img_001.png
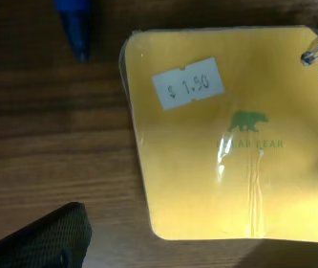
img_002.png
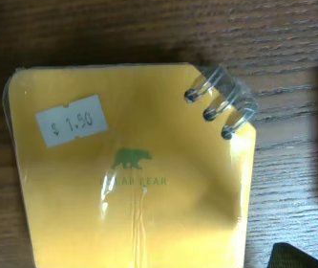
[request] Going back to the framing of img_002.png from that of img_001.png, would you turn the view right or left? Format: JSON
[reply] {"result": "right"}
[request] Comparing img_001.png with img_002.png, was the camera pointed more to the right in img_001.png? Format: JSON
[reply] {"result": "no"}
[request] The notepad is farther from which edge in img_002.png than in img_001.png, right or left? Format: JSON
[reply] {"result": "right"}
